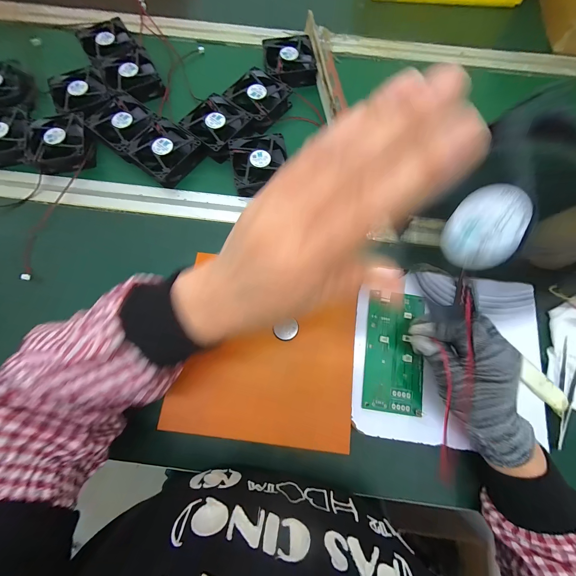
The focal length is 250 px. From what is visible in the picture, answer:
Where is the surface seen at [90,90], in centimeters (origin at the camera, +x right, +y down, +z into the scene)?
(-30.3, -30.3, 38.6)

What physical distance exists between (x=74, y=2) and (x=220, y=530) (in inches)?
35.77

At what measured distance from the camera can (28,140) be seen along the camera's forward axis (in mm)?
358

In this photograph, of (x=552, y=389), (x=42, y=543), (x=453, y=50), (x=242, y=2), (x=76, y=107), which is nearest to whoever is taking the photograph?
(x=42, y=543)

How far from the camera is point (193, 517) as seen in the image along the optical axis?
0.628 feet

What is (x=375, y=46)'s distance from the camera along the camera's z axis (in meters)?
0.442

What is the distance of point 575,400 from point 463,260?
323mm

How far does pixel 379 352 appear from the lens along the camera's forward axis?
289 mm

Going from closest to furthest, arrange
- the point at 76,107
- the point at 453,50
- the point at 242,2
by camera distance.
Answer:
the point at 76,107
the point at 453,50
the point at 242,2

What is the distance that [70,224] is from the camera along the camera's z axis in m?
0.430

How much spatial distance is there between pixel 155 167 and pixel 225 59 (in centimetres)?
26.1

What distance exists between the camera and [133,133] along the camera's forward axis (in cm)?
36.6

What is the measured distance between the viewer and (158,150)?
0.354 metres

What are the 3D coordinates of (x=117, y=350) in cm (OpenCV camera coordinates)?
(-11.8, 4.3, 17.4)

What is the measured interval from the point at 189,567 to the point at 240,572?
33 mm

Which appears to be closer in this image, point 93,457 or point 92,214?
point 93,457

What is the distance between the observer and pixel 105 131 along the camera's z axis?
0.378 metres

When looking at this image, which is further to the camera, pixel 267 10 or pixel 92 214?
pixel 267 10

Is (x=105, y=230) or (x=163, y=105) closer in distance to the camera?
(x=163, y=105)

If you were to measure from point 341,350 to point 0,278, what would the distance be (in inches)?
18.91

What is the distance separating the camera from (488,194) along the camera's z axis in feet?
0.370

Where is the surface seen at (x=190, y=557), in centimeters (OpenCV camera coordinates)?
(-6.5, 17.9, 16.7)

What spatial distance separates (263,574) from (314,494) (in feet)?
0.245
